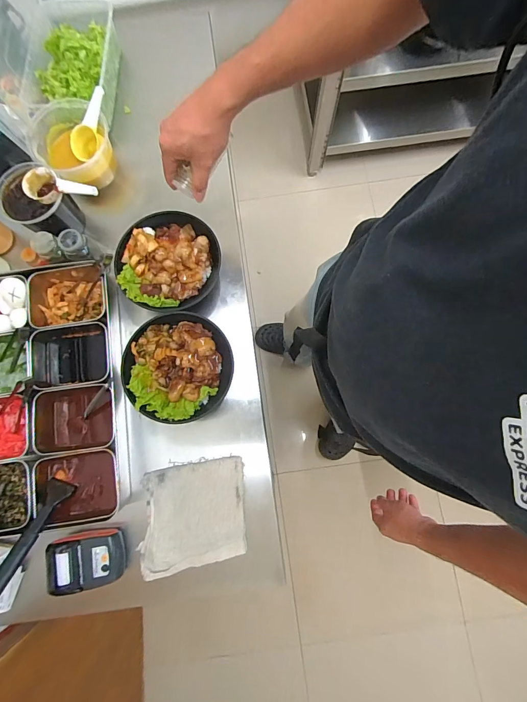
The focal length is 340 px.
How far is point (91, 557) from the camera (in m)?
0.514
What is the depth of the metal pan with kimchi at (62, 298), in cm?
61.9
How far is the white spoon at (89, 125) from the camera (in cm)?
63.7
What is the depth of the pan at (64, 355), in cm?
60.8
